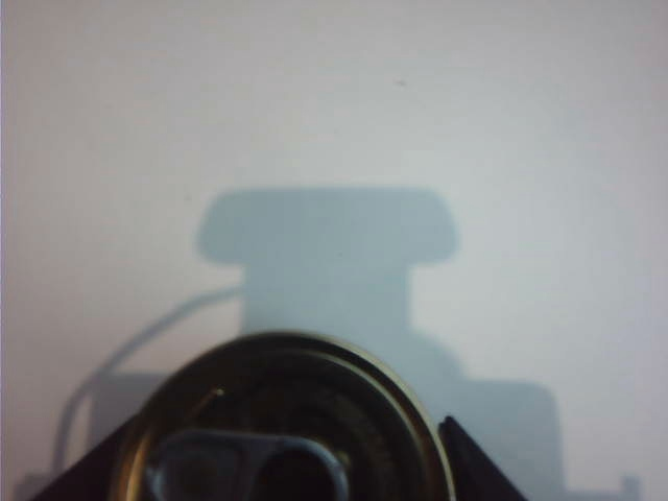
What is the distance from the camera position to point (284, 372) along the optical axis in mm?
111

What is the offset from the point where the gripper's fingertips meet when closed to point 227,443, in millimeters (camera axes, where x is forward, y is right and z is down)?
(5, -15, 4)

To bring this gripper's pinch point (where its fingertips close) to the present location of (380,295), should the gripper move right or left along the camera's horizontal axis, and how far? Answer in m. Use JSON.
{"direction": "right", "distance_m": 0.022}

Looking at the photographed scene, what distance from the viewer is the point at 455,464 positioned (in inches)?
3.51

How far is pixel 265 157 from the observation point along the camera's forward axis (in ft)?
0.556

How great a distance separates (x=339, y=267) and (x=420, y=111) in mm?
64

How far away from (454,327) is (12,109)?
0.181m

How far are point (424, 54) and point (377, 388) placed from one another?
12.5cm

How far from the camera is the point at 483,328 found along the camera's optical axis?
151 mm

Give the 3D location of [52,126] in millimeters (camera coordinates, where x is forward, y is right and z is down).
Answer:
(177, -107, -45)

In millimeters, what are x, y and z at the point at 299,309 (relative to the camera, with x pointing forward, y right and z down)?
(156, -13, 20)

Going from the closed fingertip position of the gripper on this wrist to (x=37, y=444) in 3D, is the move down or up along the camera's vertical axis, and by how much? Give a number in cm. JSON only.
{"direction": "down", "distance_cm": 2.5}

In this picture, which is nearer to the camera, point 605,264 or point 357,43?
point 605,264

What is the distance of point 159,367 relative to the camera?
0.154 m

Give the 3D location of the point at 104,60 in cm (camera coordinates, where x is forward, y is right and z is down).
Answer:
(18.2, -9.0, -7.2)

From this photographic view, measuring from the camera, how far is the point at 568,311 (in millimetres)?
151

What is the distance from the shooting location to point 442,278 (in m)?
0.156

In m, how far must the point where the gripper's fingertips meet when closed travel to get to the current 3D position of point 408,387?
0.059

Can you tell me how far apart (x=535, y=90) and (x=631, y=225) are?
5.7 centimetres

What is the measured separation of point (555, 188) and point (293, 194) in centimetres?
8.9

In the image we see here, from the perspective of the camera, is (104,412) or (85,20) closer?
(104,412)

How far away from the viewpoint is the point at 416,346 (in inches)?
5.94

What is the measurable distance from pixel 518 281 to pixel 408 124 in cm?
6.6

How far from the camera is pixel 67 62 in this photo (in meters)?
0.183
